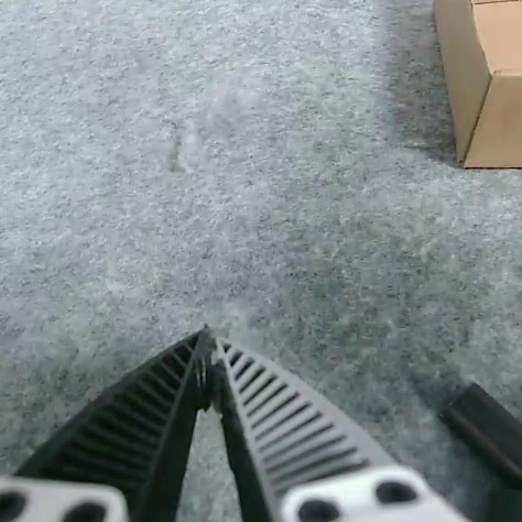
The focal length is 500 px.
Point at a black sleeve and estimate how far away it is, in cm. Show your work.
Pixel: (501, 435)
Edge pixels: (482, 458), (518, 419)
Size in the image = √((518 − 482)² + (458 − 419)²) = 53 px
Physical size ≈ 1.7 cm
Distance from the camera = focal length × physical size ÷ size in the image = 500 × 1.7 ÷ 53 = 16.0 cm
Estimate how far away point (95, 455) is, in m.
0.086
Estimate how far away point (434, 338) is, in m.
0.191
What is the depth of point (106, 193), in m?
0.264
